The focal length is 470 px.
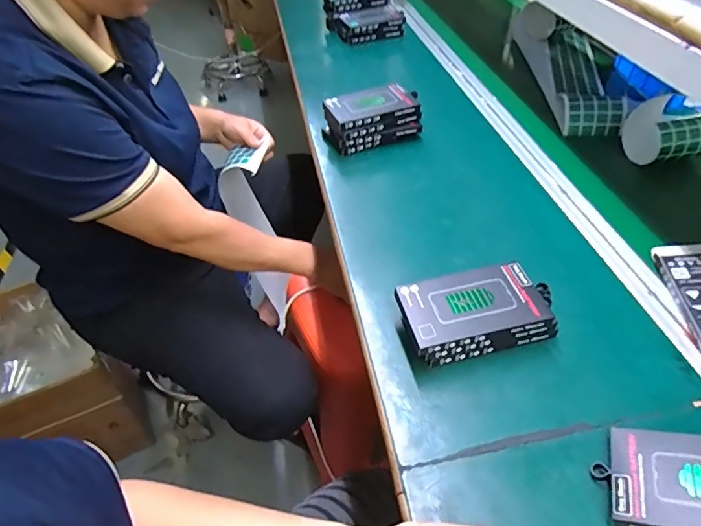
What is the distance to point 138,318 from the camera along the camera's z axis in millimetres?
810

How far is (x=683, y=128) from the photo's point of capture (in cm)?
63.0

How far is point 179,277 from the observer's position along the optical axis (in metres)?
0.81

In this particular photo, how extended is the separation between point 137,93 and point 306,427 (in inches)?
30.30

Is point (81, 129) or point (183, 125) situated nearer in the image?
point (81, 129)

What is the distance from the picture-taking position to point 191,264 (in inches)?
31.70

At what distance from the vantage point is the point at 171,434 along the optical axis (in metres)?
1.11

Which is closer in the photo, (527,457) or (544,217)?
(527,457)

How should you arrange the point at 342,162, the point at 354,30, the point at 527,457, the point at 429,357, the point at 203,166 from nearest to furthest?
the point at 527,457, the point at 429,357, the point at 342,162, the point at 203,166, the point at 354,30

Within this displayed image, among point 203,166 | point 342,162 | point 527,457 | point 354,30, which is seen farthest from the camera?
point 354,30

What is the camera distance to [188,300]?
2.679 feet

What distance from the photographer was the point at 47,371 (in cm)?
100.7

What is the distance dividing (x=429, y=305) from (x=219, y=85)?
2.17 meters

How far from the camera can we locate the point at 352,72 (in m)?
1.03

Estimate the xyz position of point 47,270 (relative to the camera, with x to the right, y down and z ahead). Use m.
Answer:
(-0.492, 0.012, 0.763)

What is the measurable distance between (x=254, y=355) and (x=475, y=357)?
1.386 feet

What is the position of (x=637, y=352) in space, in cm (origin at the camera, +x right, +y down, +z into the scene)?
(28.1, 8.8, 46.1)

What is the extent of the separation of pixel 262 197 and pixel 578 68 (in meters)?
0.69

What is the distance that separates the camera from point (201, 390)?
30.43 inches

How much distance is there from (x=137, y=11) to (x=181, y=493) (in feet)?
2.02

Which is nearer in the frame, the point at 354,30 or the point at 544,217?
the point at 544,217

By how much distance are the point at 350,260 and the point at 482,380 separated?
20.9 cm

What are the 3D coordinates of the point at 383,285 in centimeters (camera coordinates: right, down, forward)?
(3.7, 2.6, 53.8)
